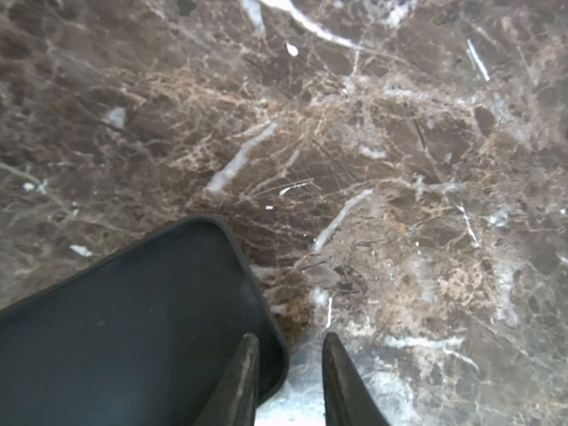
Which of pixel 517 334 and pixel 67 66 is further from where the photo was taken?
pixel 517 334

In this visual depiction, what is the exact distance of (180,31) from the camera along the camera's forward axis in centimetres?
10.5

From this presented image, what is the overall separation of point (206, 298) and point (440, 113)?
0.500 feet

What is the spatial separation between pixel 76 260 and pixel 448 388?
0.179 meters

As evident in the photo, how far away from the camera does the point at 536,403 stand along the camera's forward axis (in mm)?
134

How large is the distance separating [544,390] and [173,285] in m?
0.212

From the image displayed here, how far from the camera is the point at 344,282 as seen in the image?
114 mm

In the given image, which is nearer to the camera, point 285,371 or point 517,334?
point 285,371

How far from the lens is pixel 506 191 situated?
0.141 metres

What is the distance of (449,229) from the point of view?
0.130 meters

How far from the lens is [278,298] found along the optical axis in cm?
10.6

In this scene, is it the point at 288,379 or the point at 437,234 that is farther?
the point at 437,234

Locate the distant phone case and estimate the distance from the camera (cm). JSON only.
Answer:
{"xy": [116, 332], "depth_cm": 9.0}

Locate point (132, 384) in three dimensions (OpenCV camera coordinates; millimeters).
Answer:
(-56, 60, 90)

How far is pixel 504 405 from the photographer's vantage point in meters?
0.129

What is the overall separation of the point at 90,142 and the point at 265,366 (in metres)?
0.109

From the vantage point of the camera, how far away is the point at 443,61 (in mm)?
137

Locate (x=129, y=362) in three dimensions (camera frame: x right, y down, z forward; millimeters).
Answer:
(-58, 52, 90)
